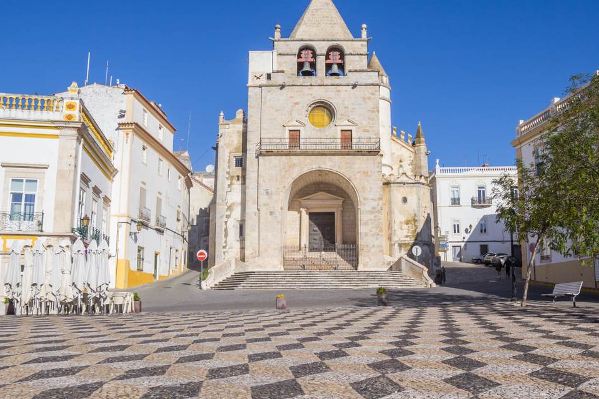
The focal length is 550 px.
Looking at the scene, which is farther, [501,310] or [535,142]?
[535,142]

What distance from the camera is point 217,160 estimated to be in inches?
1483

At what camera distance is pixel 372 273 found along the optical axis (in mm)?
27930

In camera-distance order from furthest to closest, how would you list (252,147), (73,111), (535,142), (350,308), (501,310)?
(252,147) → (535,142) → (73,111) → (350,308) → (501,310)

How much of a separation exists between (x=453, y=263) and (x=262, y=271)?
19.6 m

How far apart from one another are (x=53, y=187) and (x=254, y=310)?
366 inches

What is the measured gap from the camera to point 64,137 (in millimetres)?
20745

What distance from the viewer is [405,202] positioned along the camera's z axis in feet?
117

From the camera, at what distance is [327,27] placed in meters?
35.8

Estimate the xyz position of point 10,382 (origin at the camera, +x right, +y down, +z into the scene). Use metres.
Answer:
(-2.20, 1.40, 4.32)

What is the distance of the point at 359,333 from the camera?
7.85 metres

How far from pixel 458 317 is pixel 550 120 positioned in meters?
7.98

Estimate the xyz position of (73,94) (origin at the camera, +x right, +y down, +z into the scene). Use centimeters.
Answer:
(-934, -435, 2343)

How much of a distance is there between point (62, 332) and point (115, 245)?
69.4ft

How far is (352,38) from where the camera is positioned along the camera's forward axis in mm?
35310

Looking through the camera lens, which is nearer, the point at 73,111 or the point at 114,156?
the point at 73,111

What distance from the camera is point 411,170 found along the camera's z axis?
40.7 meters

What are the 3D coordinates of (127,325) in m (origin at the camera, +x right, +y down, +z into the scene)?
(-3.14, 2.32, 10.31)

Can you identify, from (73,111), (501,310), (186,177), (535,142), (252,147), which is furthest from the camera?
(186,177)

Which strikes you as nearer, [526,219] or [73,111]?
[526,219]

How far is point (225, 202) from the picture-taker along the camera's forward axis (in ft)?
117

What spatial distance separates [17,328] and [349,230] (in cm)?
2642

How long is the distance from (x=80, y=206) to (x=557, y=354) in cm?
2048
